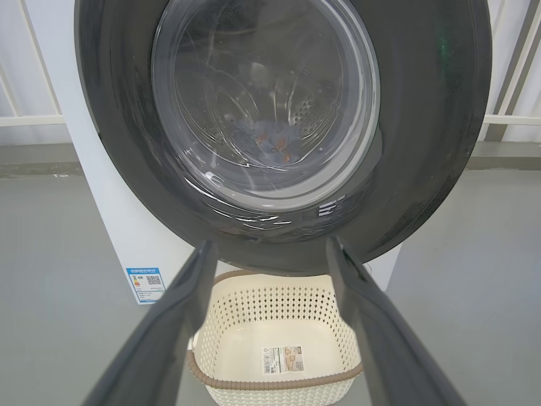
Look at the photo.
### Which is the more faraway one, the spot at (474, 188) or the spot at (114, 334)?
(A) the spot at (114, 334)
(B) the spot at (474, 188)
B

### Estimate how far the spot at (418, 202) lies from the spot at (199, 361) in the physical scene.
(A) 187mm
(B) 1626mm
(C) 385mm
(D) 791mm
C

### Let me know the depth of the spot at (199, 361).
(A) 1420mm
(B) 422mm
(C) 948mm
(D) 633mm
B

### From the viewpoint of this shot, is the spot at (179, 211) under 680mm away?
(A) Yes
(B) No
A

